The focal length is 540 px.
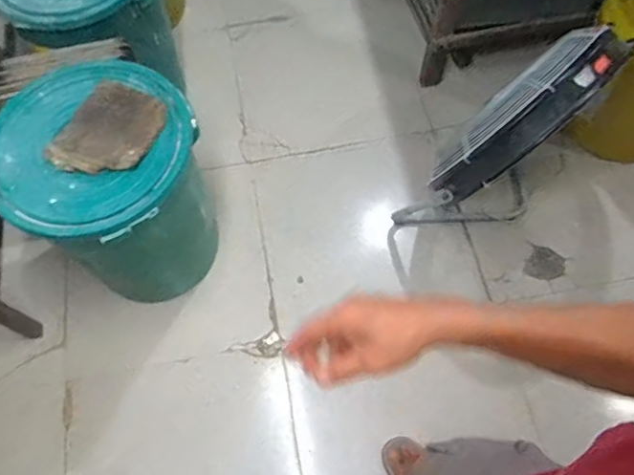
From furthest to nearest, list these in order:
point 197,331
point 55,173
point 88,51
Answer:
point 197,331, point 88,51, point 55,173

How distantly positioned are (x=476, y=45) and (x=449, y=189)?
666mm

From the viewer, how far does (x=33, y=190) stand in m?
1.06

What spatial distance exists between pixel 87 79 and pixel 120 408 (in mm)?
830

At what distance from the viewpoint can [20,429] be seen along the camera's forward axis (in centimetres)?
135.6

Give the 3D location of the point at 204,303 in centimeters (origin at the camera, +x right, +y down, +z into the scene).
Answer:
(-31.5, 18.4, 147.6)

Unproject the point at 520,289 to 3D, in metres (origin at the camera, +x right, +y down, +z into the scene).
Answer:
(0.561, 0.144, 1.516)

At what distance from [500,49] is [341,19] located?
1.779 feet

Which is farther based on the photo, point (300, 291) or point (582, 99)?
point (300, 291)

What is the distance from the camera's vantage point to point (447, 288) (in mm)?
1510

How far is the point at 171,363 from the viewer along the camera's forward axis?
1.43 meters

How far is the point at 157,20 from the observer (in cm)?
148.3

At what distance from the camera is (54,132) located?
112.4 centimetres

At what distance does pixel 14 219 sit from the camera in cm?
104.0

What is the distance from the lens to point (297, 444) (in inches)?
53.56

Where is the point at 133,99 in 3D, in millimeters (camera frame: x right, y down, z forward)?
(-404, -302, 1163)

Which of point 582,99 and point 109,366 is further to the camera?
point 109,366

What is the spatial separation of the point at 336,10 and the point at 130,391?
1395 millimetres

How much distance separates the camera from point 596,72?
1.12m

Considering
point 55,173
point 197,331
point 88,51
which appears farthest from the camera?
point 197,331

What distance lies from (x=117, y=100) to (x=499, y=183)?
3.577 ft

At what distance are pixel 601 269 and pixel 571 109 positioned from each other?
60.2 centimetres

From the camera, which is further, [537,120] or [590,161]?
[590,161]
